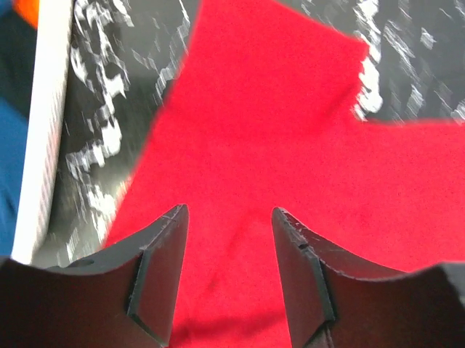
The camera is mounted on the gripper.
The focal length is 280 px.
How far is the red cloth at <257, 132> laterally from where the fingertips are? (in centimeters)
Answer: right: 3 cm
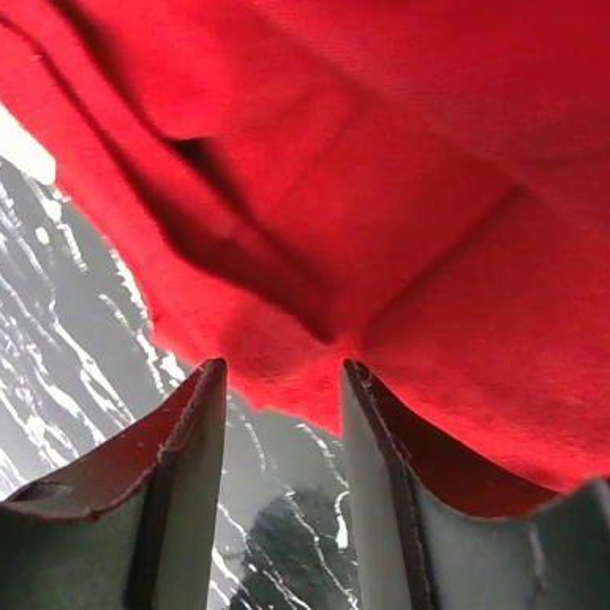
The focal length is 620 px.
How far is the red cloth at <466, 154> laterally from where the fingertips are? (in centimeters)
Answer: right: 3 cm
